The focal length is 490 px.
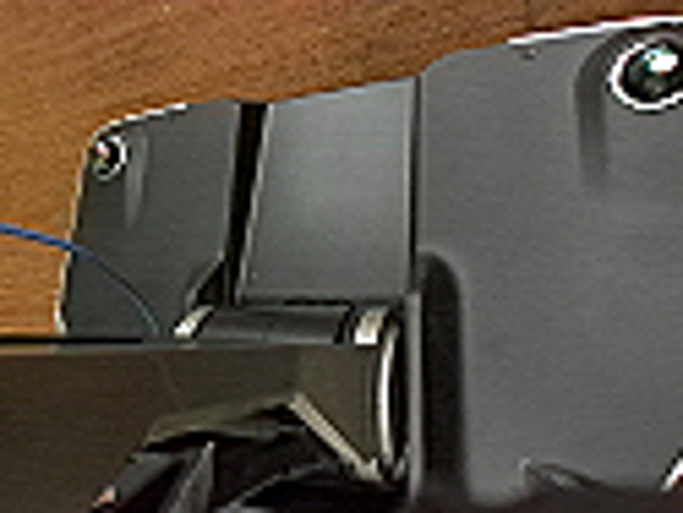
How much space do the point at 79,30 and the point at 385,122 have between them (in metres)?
0.805

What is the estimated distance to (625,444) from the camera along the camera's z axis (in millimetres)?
375

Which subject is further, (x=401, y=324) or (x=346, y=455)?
(x=401, y=324)

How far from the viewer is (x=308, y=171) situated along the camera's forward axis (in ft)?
1.660

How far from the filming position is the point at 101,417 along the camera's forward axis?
0.509 feet

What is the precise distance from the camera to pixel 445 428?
0.389m

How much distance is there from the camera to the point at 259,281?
484 mm

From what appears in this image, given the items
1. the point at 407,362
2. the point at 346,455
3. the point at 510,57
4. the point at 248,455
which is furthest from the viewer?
the point at 510,57

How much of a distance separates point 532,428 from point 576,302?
10.1cm

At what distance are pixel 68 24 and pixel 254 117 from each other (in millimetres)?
723

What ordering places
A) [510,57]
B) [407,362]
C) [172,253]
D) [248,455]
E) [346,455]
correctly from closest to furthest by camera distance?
[248,455]
[346,455]
[407,362]
[510,57]
[172,253]

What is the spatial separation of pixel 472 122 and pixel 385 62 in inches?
13.43

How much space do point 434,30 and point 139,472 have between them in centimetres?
67.0

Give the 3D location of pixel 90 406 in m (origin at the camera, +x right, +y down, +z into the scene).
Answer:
(-0.081, 0.049, 0.152)

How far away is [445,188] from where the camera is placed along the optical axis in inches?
16.71

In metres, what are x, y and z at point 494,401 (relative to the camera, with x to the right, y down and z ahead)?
(0.116, 0.111, 0.390)

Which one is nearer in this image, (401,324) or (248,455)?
(248,455)

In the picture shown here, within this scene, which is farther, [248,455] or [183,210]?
[183,210]

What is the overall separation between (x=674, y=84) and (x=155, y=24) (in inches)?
32.57

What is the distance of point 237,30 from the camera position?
822 mm

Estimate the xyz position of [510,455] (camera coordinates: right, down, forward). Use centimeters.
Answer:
(12.5, 14.9, 38.3)

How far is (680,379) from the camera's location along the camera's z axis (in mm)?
374

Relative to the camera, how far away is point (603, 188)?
0.395m
